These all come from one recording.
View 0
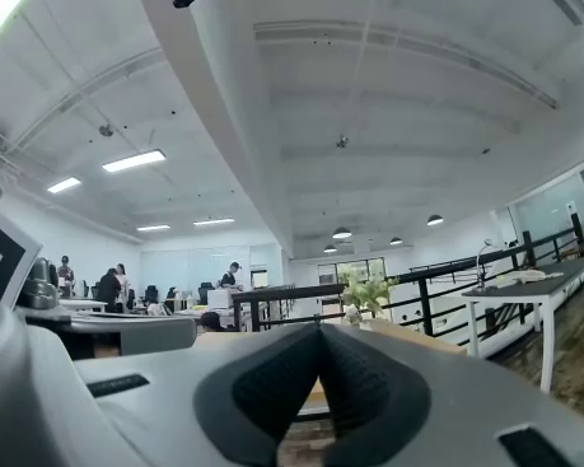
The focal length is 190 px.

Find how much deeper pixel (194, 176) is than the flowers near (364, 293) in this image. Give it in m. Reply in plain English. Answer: Compared with the flowers near (364, 293), pixel (194, 176) is farther from the lens by 3.42 m.
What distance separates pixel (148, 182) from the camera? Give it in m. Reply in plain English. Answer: The depth of pixel (148, 182) is 4.06 m.
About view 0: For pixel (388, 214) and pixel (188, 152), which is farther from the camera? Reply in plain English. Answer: Of the two, pixel (388, 214) and pixel (188, 152), the farther is pixel (388, 214).
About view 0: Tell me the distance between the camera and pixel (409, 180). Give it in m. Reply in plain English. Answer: Pixel (409, 180) has a depth from the camera of 4.75 m.
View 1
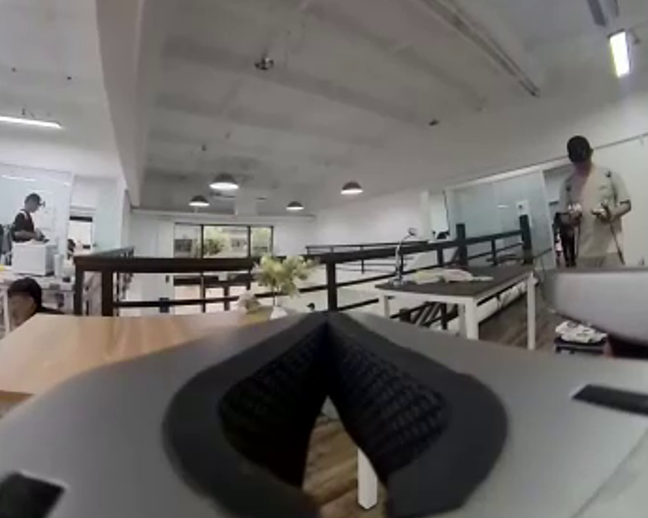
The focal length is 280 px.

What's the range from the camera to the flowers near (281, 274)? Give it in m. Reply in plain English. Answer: Judging by eye, the flowers near (281, 274) are 1.00 m from the camera.
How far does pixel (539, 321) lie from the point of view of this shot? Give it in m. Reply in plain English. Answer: Seen from the camera, pixel (539, 321) lies at a depth of 2.80 m.
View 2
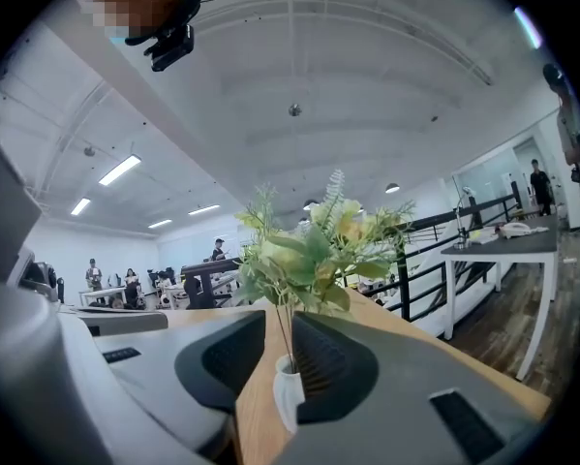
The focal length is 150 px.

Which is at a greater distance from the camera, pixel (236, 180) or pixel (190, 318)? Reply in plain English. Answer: Between pixel (190, 318) and pixel (236, 180), the one that lies farther from the camera is pixel (236, 180).
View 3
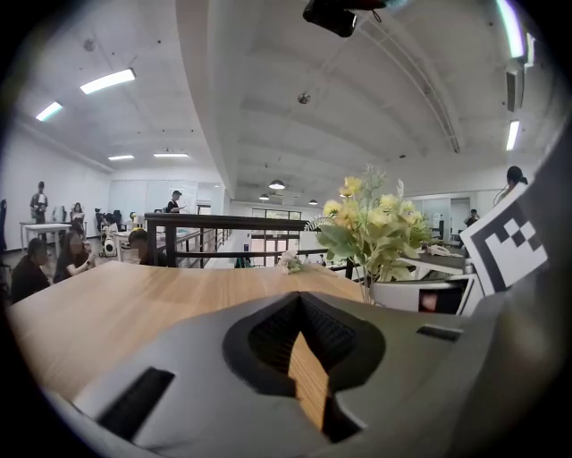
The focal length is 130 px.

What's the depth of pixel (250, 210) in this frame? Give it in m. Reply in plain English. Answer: Measured from the camera, pixel (250, 210) is 5.22 m away.
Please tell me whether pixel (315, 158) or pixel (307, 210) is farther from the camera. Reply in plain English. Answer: As for pixel (315, 158) and pixel (307, 210), the farther away is pixel (307, 210).
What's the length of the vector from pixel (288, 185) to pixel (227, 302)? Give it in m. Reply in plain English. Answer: As the crow flies, pixel (288, 185) to pixel (227, 302) is 5.52 m.
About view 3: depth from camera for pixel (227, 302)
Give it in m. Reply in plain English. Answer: Pixel (227, 302) is at a depth of 0.35 m.
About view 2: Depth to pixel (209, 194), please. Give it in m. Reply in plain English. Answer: The photo places pixel (209, 194) at a depth of 4.64 m.
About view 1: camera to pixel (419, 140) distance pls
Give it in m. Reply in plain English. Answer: The camera is separated from pixel (419, 140) by 5.69 m.
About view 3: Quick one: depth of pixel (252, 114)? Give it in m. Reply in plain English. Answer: From where the picture was taken, pixel (252, 114) is about 2.58 m away.
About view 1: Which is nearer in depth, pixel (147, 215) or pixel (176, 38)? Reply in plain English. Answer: Out of pixel (147, 215) and pixel (176, 38), closest to the camera is pixel (176, 38).
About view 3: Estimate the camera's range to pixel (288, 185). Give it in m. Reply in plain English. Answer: From the lens, pixel (288, 185) is about 5.53 m away.
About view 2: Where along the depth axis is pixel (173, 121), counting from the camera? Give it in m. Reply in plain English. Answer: Pixel (173, 121) sits 0.80 m from the camera.
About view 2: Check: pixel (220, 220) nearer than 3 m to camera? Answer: no
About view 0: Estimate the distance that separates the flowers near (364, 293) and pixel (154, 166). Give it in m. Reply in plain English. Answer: The distance separating the flowers near (364, 293) and pixel (154, 166) is roughly 4.54 m.
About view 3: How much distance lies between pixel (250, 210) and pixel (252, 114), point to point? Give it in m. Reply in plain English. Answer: Pixel (250, 210) and pixel (252, 114) are 3.40 m apart.
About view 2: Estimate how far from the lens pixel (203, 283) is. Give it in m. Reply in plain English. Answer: The camera's distance to pixel (203, 283) comes out to 0.88 m.
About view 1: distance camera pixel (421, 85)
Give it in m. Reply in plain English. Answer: The depth at pixel (421, 85) is 4.00 m.
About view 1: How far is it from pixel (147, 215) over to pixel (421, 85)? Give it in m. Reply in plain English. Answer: The direct distance between pixel (147, 215) and pixel (421, 85) works out to 5.72 m.
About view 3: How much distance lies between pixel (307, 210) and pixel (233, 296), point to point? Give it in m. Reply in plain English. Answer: Taking depth into account, pixel (307, 210) and pixel (233, 296) are 5.57 m apart.
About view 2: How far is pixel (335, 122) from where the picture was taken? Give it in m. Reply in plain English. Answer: The distance from the camera to pixel (335, 122) is 2.84 m.
